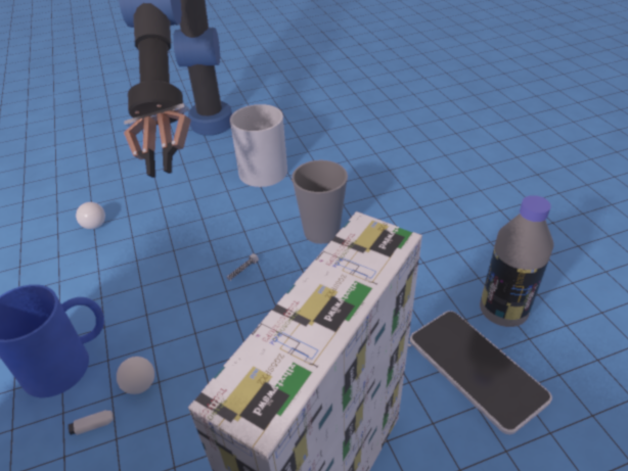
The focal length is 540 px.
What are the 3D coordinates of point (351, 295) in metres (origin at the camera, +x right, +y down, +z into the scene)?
(0.026, 0.042, 0.375)

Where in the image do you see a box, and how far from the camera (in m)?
[319,366], 0.334 m

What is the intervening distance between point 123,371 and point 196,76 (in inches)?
22.92

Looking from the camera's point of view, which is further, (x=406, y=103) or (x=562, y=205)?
(x=406, y=103)

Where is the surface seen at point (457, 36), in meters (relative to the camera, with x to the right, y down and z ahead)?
(0.359, -0.498, 1.354)

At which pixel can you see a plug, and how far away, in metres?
[90,422], 0.607 metres

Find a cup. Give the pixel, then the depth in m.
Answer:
(320, 204), 0.758 m

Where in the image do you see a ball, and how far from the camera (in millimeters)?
(135,375), 618 millimeters

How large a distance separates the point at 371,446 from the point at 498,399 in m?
0.17

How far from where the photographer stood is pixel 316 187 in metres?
0.82

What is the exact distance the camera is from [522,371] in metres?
0.64

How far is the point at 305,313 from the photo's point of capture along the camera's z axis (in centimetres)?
36.5

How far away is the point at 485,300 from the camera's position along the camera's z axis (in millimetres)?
698

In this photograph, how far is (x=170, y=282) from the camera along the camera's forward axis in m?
0.78

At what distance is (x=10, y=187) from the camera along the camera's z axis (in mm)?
960

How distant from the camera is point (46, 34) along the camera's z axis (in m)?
1.47

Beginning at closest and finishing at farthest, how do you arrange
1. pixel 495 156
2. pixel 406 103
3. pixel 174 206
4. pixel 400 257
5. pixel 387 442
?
pixel 400 257, pixel 387 442, pixel 174 206, pixel 495 156, pixel 406 103

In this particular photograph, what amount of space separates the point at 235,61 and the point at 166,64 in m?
0.59

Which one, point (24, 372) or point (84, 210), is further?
point (84, 210)

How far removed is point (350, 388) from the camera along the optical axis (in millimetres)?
391

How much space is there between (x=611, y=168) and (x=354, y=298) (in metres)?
0.76
